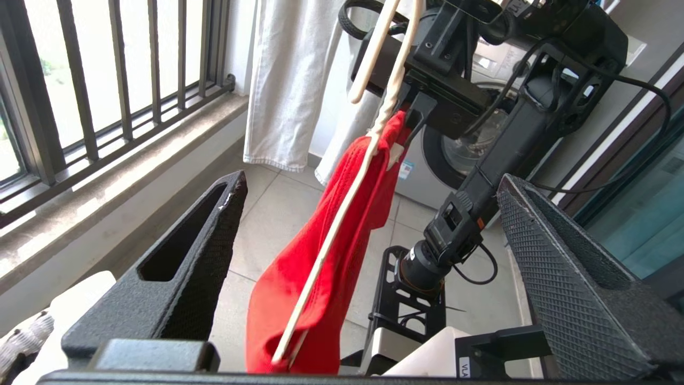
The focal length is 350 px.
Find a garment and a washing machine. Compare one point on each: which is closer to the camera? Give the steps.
Garment: at (297, 28), depth ≈ 85.8 cm
Washing machine: at (440, 159), depth ≈ 154.7 cm
Depths: 85.8 < 154.7
Closer to the camera: garment
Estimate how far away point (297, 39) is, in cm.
87.4
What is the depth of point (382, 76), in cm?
28.5
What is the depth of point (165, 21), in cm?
110.9
